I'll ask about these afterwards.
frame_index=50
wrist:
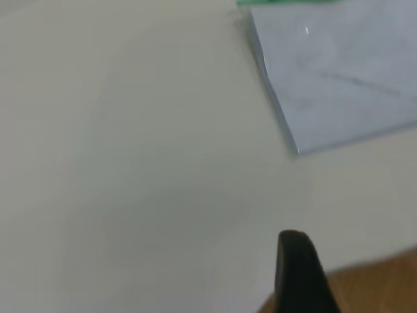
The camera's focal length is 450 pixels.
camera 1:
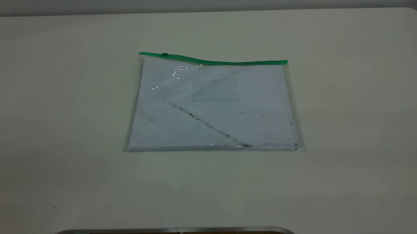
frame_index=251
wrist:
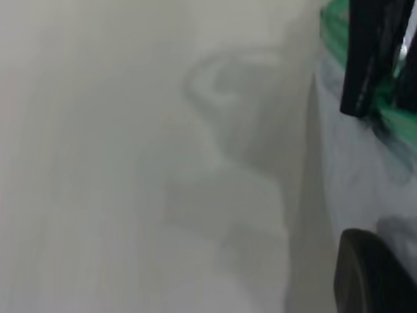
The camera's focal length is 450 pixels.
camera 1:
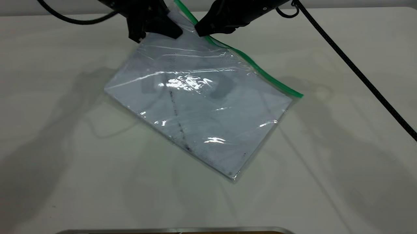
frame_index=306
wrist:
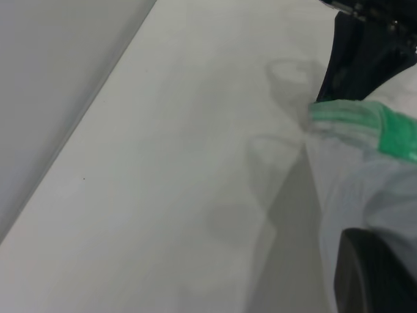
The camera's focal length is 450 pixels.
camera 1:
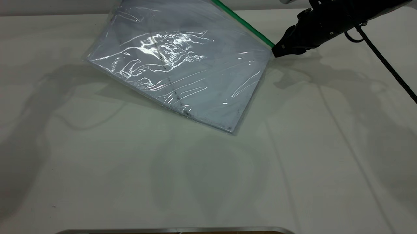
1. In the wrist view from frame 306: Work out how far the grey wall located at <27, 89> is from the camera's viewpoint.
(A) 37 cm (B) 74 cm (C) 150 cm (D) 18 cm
(A)
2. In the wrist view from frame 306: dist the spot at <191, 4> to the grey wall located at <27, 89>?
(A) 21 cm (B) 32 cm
(A)
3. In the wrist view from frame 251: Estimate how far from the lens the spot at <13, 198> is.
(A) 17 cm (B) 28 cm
(B)
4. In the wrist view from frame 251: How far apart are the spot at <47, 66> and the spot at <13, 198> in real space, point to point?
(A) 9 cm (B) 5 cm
(A)
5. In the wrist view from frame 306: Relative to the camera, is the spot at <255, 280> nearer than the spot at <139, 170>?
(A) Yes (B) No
(A)
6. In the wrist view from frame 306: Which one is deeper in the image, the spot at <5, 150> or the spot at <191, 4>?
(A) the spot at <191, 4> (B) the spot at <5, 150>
(A)
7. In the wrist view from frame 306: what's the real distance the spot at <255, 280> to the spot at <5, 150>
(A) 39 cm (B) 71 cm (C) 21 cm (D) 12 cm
(C)
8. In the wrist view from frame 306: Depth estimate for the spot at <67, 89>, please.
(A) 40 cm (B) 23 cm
(A)
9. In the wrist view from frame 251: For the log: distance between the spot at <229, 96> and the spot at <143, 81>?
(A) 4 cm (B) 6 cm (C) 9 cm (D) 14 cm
(B)
